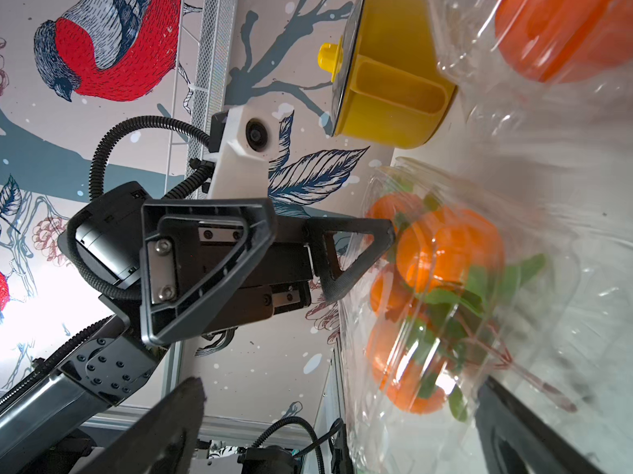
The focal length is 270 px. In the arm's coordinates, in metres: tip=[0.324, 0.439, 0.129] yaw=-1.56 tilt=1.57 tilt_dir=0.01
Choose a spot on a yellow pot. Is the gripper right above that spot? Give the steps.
Yellow pot: at (390, 91)
Where the gripper would land: (616, 449)
Gap right in the picture: about 0.095 m (measured in the arm's xy plane; from this camera angle, the point appears left of the landing spot)
Gap up in the picture: about 0.229 m
Picture right, in the arm's axes = (cos(yaw), sin(yaw)) = (cos(-1.56), sin(-1.56)) = (0.011, -1.000)
Picture up, in the arm's axes = (-sin(yaw), cos(yaw)) = (1.000, 0.011)
Move = gap right * picture right + gap up * picture up = 0.095 * (0.011, -1.000) + 0.229 * (1.000, 0.011) = (0.230, -0.092) m
Target = tip + move = (0.324, 0.439) + (0.230, -0.092) = (0.554, 0.347) m
Length of the move = sqrt(0.230^2 + (-0.092)^2) = 0.248 m
Lined up (within 0.02 m)? 0.248 >= 0.02, so no
